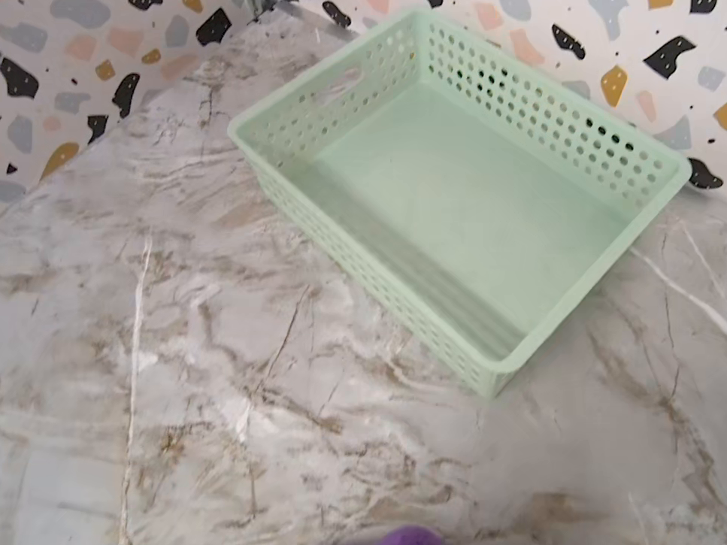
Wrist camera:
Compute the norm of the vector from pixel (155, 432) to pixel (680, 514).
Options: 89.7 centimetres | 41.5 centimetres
41.5 centimetres
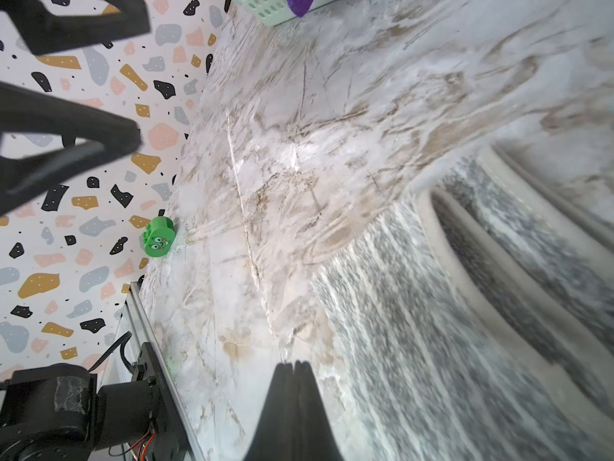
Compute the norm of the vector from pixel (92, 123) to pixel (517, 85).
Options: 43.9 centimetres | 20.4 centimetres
20.4 centimetres
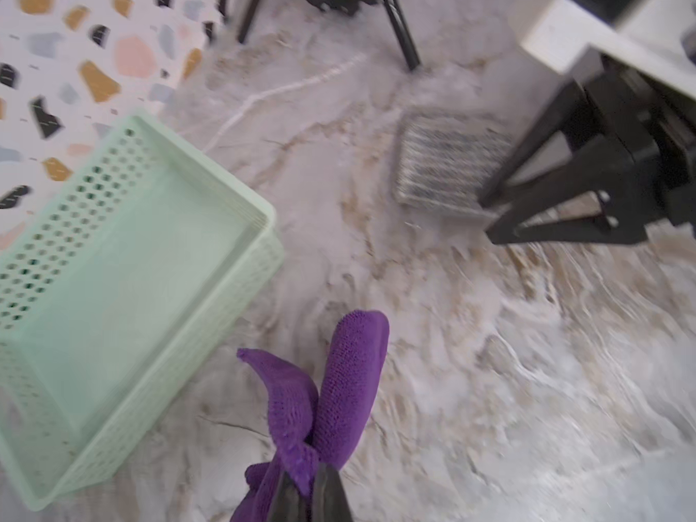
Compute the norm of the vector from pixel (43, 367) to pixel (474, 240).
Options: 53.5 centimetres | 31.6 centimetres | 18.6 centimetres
53.5 centimetres
